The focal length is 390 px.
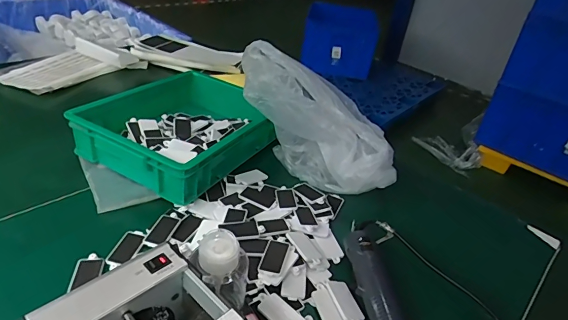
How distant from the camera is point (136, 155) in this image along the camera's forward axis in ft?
1.949

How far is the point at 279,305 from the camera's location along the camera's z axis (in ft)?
1.596

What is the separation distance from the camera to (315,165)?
0.711 meters

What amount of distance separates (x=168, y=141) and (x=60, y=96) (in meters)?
0.429

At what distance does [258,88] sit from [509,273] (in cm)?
61.7

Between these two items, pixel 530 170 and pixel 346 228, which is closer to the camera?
pixel 346 228

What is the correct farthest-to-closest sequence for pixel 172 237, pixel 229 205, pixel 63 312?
pixel 229 205, pixel 172 237, pixel 63 312

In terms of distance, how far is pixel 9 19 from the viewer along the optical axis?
144.3 cm

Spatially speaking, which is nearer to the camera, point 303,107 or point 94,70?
point 303,107

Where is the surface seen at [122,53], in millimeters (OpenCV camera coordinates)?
(-417, -275, 1001)

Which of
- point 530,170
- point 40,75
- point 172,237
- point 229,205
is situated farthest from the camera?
point 530,170

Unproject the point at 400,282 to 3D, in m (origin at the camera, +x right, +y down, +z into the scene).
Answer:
(0.155, 0.162, 0.514)

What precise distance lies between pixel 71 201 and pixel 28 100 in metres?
0.376

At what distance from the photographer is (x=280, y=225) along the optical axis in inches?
23.58

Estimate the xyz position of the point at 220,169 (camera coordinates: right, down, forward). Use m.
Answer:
(-0.110, 0.016, 0.668)

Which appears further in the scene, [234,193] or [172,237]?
[234,193]

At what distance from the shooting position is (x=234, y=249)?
1.303 feet

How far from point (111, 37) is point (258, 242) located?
1.229 meters

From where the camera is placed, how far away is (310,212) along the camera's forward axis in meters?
0.638

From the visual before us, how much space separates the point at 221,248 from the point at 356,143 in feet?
1.087

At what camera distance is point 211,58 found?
108.8 centimetres

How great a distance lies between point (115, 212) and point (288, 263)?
0.275 m

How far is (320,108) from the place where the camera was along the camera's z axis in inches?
24.72
